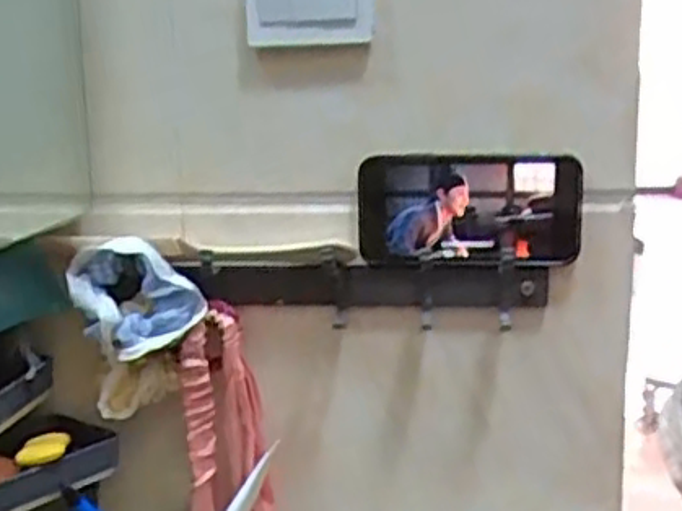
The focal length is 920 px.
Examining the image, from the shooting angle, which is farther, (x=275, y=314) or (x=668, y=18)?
(x=275, y=314)

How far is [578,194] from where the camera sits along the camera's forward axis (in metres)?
0.626

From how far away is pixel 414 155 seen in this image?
2.101 ft

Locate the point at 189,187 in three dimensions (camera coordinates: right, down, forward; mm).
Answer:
(-111, -50, 676)

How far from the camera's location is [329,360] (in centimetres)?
66.4

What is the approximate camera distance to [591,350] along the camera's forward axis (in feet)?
2.128

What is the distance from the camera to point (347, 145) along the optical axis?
0.632 metres

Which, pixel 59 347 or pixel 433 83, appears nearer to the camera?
pixel 433 83

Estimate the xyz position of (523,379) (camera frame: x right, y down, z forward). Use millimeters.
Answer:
(129, 88, 655)

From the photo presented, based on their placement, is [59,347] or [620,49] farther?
[59,347]

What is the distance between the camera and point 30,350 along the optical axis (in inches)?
26.12

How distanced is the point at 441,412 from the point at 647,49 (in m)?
0.285

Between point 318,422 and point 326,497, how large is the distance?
5.7 centimetres

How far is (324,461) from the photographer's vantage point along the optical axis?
2.231 feet

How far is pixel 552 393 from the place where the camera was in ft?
2.156

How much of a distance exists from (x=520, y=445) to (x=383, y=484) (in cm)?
10.4

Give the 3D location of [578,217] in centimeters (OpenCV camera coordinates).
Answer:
(16.1, -2.6, 62.8)

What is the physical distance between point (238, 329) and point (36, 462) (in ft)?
0.536

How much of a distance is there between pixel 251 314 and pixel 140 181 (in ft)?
0.417

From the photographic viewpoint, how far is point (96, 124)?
70.6cm

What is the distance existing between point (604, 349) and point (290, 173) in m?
0.253
